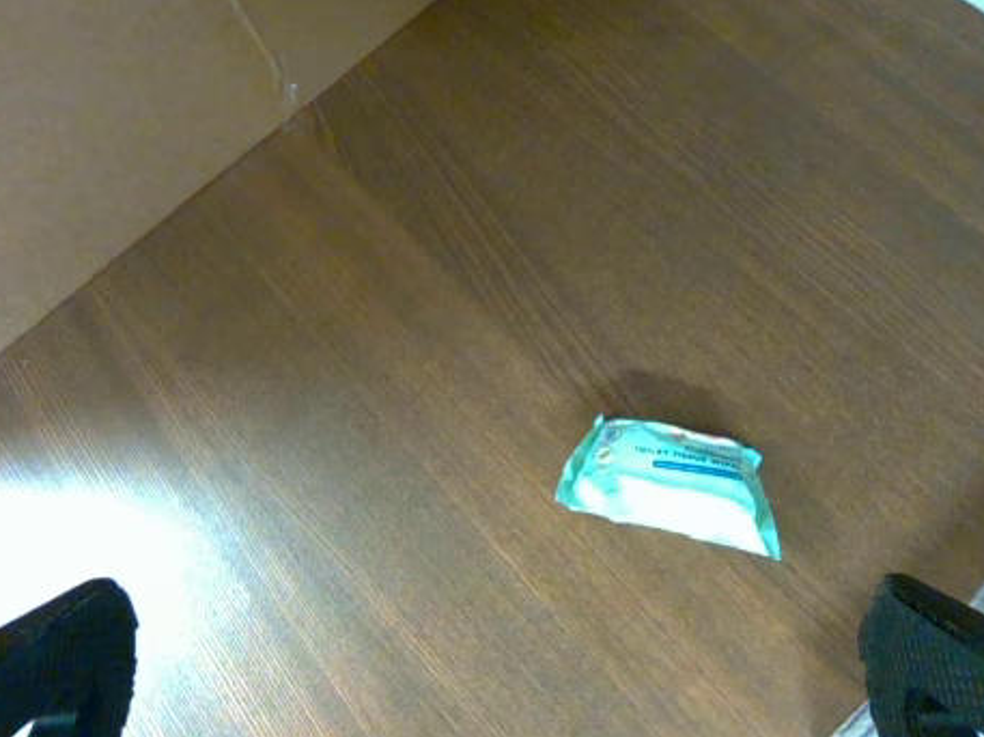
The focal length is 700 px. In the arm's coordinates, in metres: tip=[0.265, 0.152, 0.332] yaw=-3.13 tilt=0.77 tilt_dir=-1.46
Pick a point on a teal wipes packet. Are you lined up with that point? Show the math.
Teal wipes packet: at (664, 477)
Spot straight below the gripper: (573, 601)
Gap right in the image ≈ 0.052 m
Gap up in the image ≈ 0.066 m
Image right, in the arm's axes = (cos(yaw), sin(yaw)) = (cos(-3.13), sin(-3.13)) = (-1.000, -0.012)
Image up, in the arm's axes = (-sin(yaw), cos(yaw)) = (0.012, -1.000)
Move = gap right × image right + gap up × image up = 0.052 × (-1.000, -0.012) + 0.066 × (0.012, -1.000) = (-0.051, -0.067) m
Target = tip + move = (0.265, 0.152) + (-0.051, -0.067) = (0.214, 0.085) m
Length of the move = √((-0.051)² + (-0.067)²) = 0.084 m
Lined up (within 0.02 m)? 0.084 ≥ 0.02, so no
